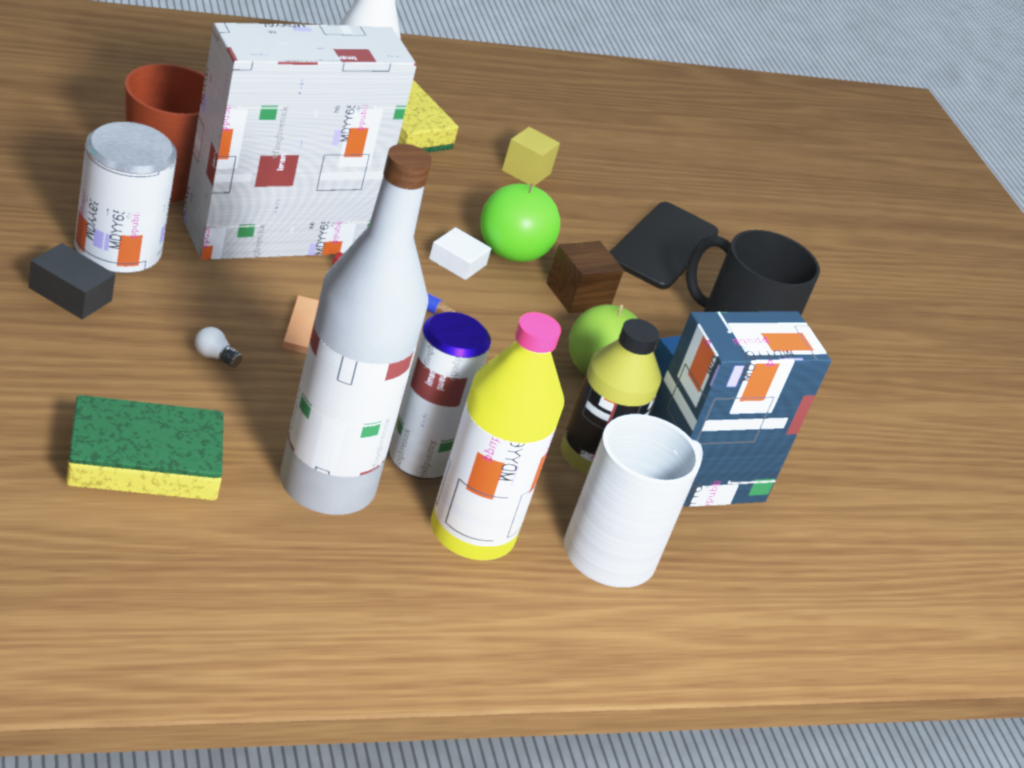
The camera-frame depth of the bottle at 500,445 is 1.25m.
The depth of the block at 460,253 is 1.59m.
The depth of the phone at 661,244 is 1.72m.
